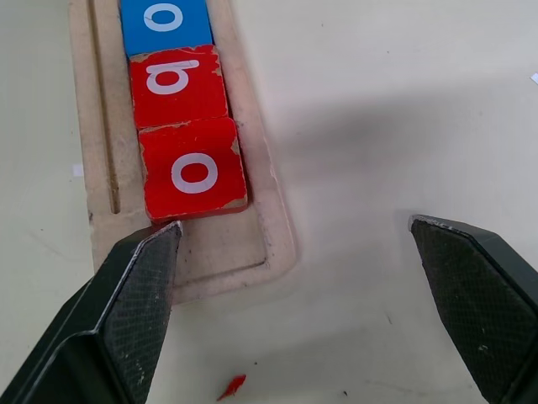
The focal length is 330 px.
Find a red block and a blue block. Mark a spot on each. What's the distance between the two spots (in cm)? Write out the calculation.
Red block: pixel (176, 83), depth ≈ 11.5 cm
Blue block: pixel (165, 24), depth ≈ 12.3 cm
Offset in the image plane ≈ 2.6 cm
Depth offset = 12.3 - 11.5 = 0.8 cm
Total distance = sqrt(offset in the image plane^2 + depth offset^2) = sqrt(2.6^2 + 0.8^2) = 2.7 cm
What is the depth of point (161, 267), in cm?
8.1
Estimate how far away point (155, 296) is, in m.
0.076
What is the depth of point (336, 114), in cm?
12.8
